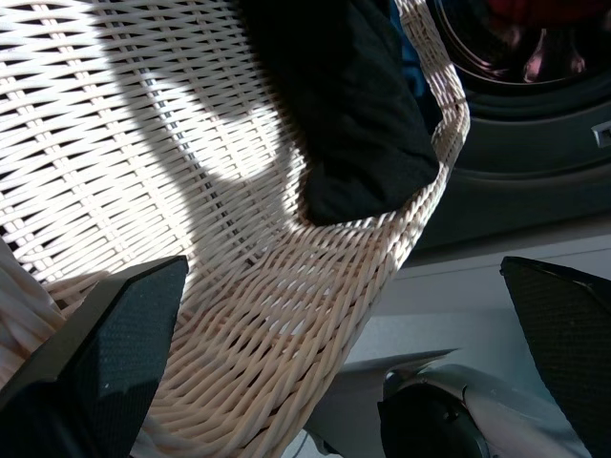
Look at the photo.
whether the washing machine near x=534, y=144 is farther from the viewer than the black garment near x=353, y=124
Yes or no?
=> yes
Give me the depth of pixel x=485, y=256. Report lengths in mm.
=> about 473 millimetres
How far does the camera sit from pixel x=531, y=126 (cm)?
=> about 40.1 centimetres
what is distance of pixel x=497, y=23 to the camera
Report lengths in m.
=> about 0.421 metres
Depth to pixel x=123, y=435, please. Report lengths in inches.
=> about 2.9 inches
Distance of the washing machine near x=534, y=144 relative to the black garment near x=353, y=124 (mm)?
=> about 282 millimetres
